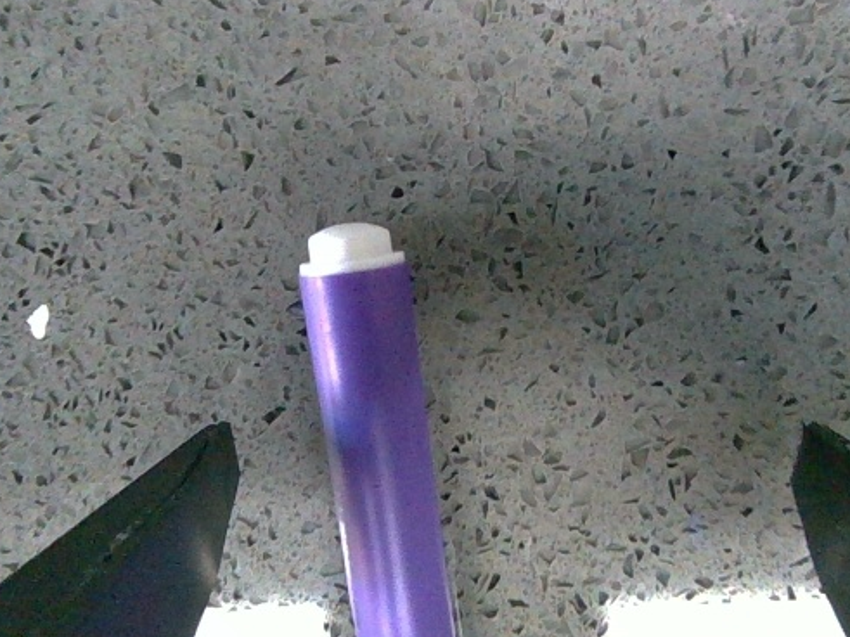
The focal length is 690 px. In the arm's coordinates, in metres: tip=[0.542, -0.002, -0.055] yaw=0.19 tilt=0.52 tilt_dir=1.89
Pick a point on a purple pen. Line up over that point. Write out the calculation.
Purple pen: pixel (354, 279)
Going straight down, the gripper lands at: (503, 442)
Gap right in the picture ≈ -0.022 m
Gap up in the picture ≈ 0.026 m
Picture right, in the arm's axes = (cos(yaw), sin(yaw)) = (cos(0.19), sin(0.19)) = (0.982, 0.189)
Picture up, in the arm's axes = (-sin(yaw), cos(yaw)) = (-0.189, 0.982)
Move = gap right × picture right + gap up × picture up = -0.022 × (0.982, 0.189) + 0.026 × (-0.189, 0.982) = (-0.027, 0.021) m
Target = tip + move = (0.542, -0.002) + (-0.027, 0.021) = (0.515, 0.019) m
Length of the move = √((-0.027)² + 0.021²) = 0.034 m
Already lined up (within 0.02 m)? 0.034 ≥ 0.02, so no
